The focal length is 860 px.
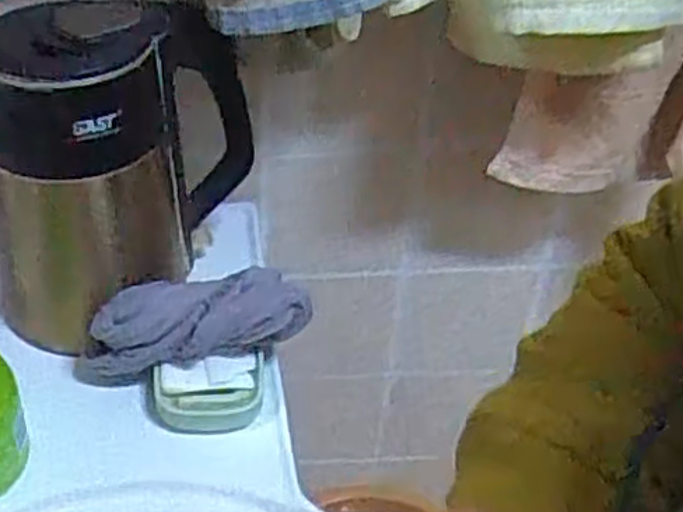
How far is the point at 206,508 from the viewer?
591 millimetres

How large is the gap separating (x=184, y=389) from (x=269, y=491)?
98 mm

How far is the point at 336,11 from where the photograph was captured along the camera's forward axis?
0.59m

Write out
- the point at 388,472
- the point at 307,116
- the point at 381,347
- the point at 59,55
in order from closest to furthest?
the point at 59,55, the point at 307,116, the point at 381,347, the point at 388,472

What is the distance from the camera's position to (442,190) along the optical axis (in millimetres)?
887

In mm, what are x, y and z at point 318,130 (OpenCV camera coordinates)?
(-23, -115, 794)

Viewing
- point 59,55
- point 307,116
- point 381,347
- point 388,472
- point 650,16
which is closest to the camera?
point 59,55

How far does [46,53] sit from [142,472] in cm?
30.0

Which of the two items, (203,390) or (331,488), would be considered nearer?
(203,390)

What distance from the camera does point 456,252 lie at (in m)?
0.92

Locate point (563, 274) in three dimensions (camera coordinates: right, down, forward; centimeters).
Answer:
(22.6, 1.9, 94.9)

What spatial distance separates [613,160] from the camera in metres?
0.79

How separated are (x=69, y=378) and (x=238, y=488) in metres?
0.17

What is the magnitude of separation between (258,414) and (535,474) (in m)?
0.29

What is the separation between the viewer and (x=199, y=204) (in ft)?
2.34

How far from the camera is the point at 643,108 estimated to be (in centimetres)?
76.5

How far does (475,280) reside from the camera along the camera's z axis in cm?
94.2

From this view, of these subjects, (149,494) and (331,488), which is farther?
(331,488)

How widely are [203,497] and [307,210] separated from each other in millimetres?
346

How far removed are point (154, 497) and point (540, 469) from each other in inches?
12.32

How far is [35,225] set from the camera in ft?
2.11

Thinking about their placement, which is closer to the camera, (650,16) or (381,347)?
(650,16)

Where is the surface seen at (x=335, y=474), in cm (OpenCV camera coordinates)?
(-1.1, 26.5, 106.3)
